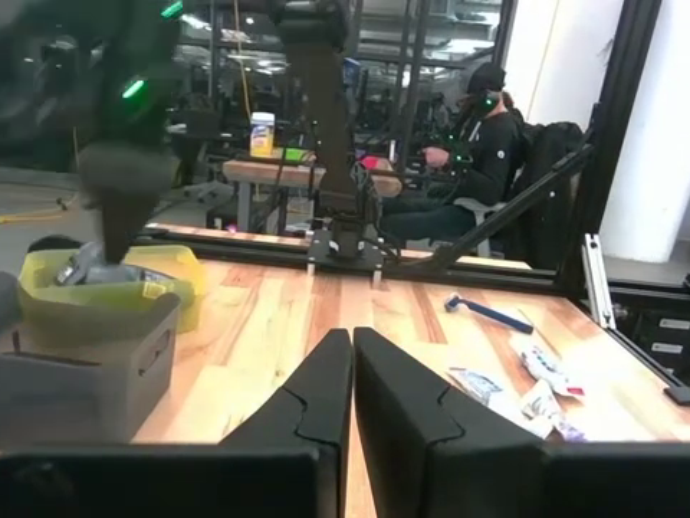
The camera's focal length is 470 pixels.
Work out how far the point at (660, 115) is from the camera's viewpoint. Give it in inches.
Maybe 138.7 inches.
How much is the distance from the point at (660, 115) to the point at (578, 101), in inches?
Roughly 21.7 inches.
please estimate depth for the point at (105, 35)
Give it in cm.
29.2 centimeters from the camera.
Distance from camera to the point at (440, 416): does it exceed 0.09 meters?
no
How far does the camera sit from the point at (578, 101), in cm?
About 368.7 centimeters.
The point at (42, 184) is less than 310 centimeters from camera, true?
no
